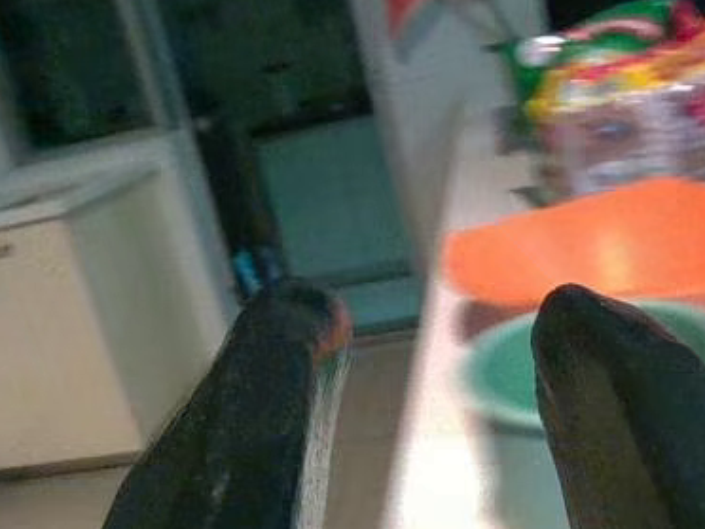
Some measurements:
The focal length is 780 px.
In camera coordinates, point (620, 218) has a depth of 510 millimetres.
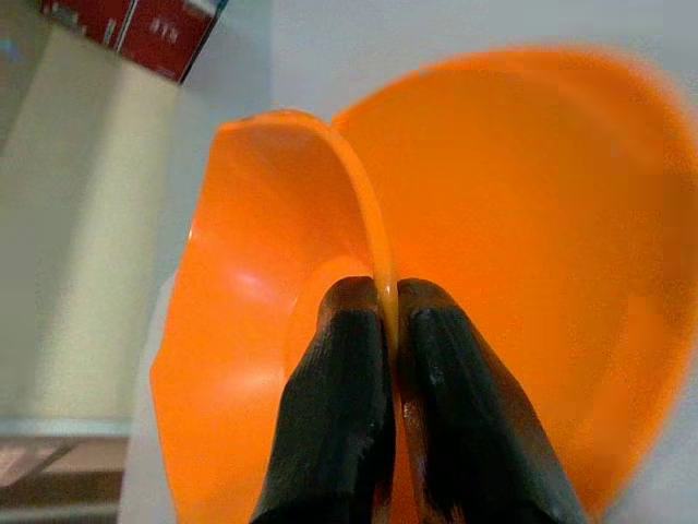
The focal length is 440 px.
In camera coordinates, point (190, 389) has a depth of 215 millimetres.
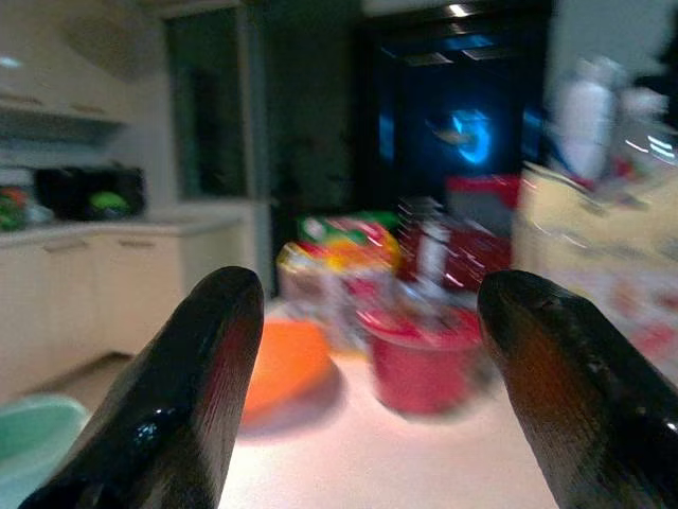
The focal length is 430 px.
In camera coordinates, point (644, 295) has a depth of 344 millimetres.
